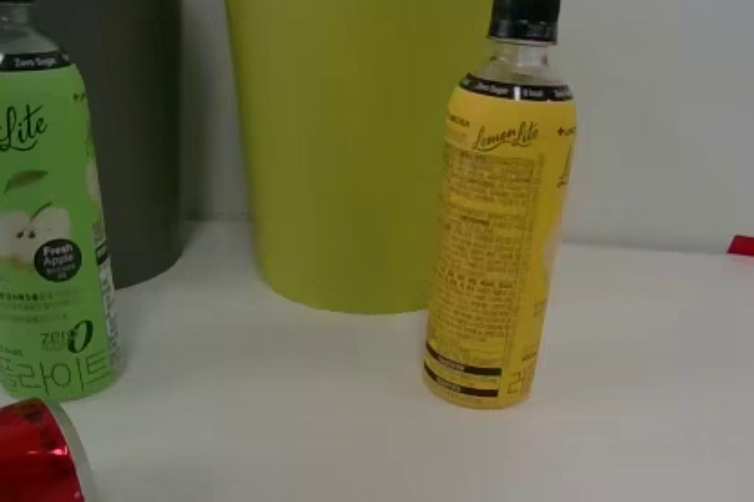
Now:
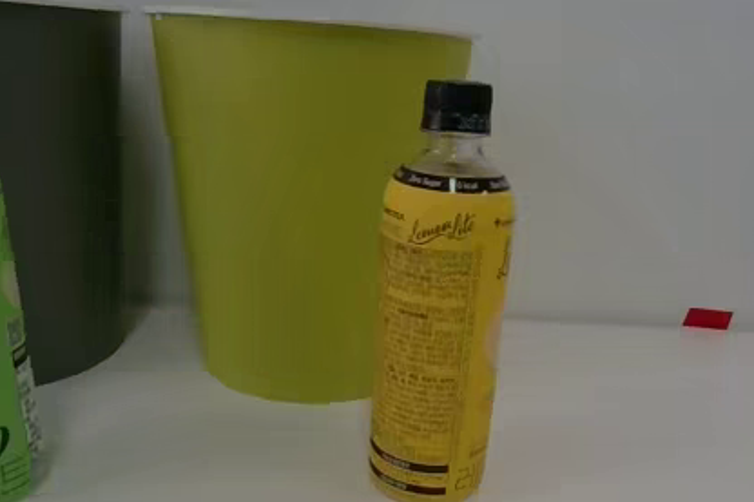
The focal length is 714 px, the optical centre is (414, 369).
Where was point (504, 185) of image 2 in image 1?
[568, 94]
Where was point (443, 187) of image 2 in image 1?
[508, 95]
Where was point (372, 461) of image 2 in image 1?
[427, 364]
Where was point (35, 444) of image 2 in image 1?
[114, 340]
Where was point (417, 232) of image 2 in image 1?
[482, 139]
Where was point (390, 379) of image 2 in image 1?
[449, 285]
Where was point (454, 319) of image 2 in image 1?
[514, 226]
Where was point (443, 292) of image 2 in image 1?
[504, 199]
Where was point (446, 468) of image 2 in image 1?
[500, 371]
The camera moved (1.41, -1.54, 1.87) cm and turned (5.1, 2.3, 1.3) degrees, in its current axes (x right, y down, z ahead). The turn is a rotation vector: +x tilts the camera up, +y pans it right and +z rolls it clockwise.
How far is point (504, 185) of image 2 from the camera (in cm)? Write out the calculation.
Match in image 1: (568, 94)
Lens distortion: small
Without the rotation = (568, 94) rotated by (-5.1, -2.3, -1.3) degrees = (529, 164)
Shift in x = 529 - 504 = 25 px
Pixels from centre = 529 - 414 = 115 px
Depth = (focal length × move right - pixels from centre × move ahead) / shift = (714 × 1.41 - 115 × 1.87) / 25 = (1006.74 - 215.05) / 25 = 791.69 / 25 = 31.7 cm
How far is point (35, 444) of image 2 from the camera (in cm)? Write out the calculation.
Match in image 1: (114, 340)
Lens distortion: small
Without the rotation = (114, 340) rotated by (-5.1, -2.3, -1.3) degrees = (80, 411)
Shift in x = 80 - 35 = 45 px
Pixels from centre = 80 - 414 = -334 px
Depth = (focal length × move right - pixels from centre × move ahead) / shift = (714 × 1.41 - (-334) × 1.87) / 45 = (1006.74 - (-624.58)) / 45 = 1631.32 / 45 = 36.3 cm
